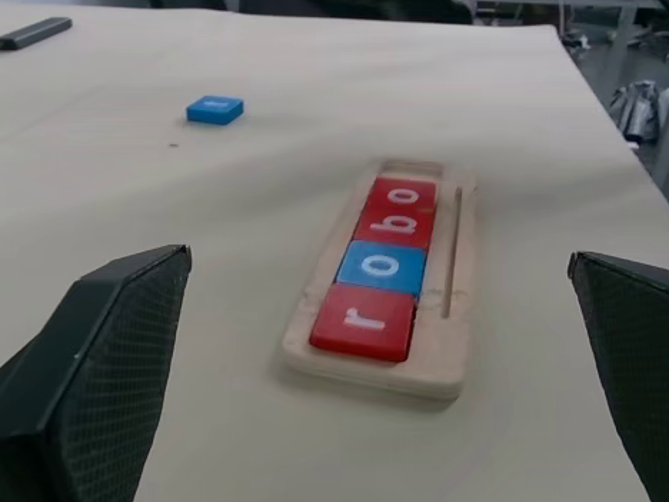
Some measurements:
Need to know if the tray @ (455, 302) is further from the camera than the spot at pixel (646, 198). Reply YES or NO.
NO
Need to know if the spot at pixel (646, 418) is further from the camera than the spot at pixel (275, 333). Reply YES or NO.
NO
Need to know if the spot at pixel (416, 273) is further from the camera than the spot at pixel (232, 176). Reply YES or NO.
NO
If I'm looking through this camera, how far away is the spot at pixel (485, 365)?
Its depth is about 211 millimetres.
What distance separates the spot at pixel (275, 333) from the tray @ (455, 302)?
They're about 71 millimetres apart.
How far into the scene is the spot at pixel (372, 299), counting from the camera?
Roughly 216 millimetres.
